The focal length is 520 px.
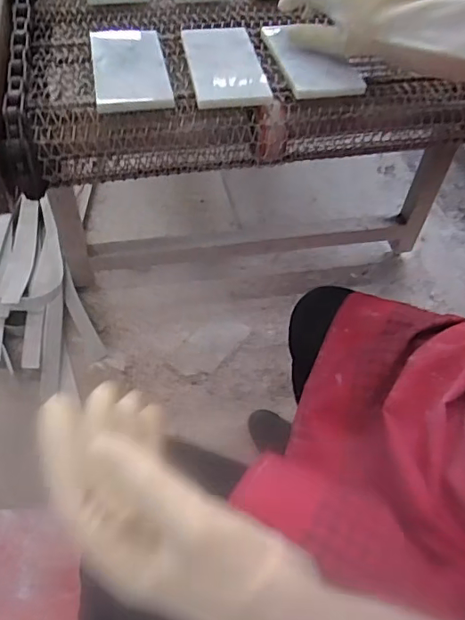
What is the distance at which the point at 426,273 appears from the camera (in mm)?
1386

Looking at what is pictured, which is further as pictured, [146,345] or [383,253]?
[383,253]

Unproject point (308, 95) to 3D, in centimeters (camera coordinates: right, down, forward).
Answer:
(7.8, -22.1, 54.1)

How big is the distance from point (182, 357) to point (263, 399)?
0.204m

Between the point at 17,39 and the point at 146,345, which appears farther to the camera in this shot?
the point at 146,345

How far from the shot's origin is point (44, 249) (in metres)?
1.274

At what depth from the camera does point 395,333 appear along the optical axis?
581 mm

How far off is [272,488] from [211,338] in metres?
0.839

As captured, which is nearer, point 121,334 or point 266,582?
point 266,582

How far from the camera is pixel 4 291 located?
3.642 feet

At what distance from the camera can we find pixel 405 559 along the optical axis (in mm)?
351

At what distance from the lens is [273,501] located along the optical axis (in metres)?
0.377

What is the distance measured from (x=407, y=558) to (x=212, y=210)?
1.175m

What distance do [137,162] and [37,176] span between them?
0.104 metres

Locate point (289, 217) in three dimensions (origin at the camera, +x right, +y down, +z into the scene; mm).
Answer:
(165, -265, 1509)

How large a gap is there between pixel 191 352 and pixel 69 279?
1.072 feet

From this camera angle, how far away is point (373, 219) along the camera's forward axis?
51.11 inches

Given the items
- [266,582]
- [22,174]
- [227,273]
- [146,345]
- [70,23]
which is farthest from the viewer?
[227,273]

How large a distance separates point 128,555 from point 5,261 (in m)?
1.112

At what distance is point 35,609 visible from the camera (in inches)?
27.48

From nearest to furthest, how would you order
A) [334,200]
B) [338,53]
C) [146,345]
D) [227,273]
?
[338,53] < [146,345] < [227,273] < [334,200]

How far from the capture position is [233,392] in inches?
44.13

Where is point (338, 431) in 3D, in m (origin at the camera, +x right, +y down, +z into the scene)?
(0.111, 0.129, 0.542)
